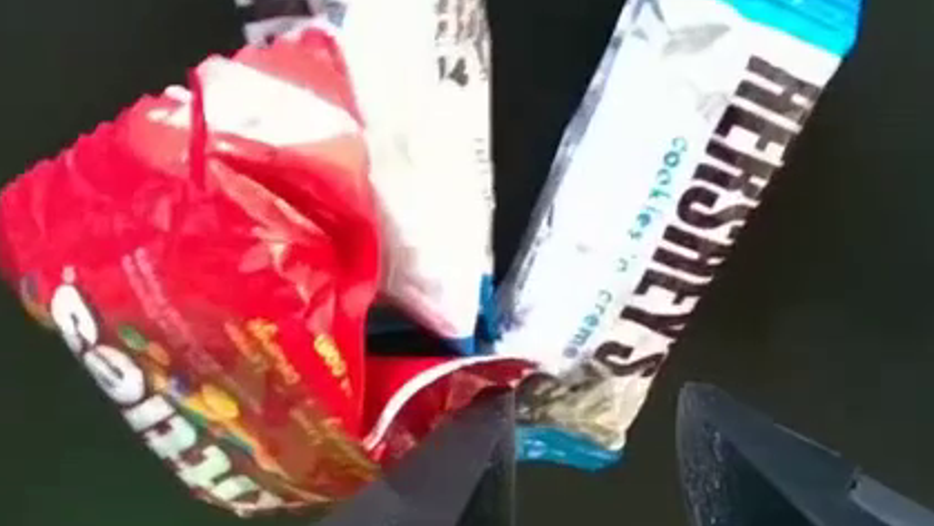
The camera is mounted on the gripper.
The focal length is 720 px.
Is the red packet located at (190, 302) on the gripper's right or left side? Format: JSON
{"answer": "left"}
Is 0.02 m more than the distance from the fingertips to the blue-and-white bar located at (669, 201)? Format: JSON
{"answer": false}
